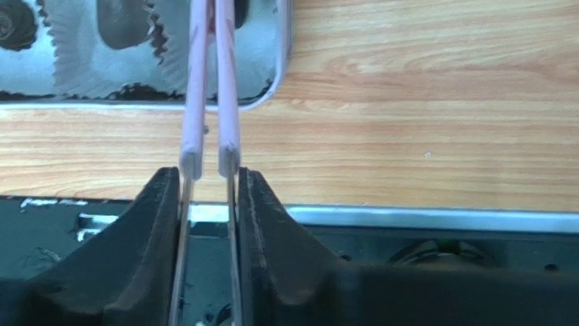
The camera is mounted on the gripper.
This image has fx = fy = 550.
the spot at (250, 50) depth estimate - 24.9 cm
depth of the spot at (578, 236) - 30.1 cm
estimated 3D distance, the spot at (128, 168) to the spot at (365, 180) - 13.0 cm
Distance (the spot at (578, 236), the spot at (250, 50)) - 19.0 cm
